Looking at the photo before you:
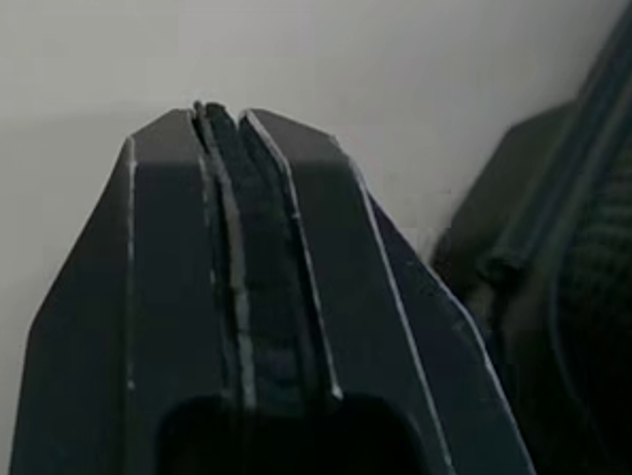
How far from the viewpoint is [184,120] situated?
3.30 inches

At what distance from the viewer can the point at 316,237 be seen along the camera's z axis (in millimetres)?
66

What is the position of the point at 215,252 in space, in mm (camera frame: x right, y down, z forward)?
(-8, 1, 64)

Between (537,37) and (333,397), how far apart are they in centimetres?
7.5

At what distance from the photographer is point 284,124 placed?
0.085 m

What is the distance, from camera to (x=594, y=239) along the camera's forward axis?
8.1cm

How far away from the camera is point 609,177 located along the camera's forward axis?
0.087m

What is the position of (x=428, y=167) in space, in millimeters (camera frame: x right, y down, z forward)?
(13, -9, 104)

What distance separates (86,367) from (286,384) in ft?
0.045

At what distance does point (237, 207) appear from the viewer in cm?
6.7

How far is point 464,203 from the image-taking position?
0.103 metres

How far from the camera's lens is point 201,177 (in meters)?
0.068

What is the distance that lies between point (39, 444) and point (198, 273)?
16 millimetres

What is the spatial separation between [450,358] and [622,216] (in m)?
0.027

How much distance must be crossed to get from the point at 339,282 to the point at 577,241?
30 millimetres

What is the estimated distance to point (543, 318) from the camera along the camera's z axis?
8.2 cm

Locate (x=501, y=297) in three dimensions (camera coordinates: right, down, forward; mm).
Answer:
(18, 6, 88)

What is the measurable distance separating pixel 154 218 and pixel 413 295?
0.067 ft
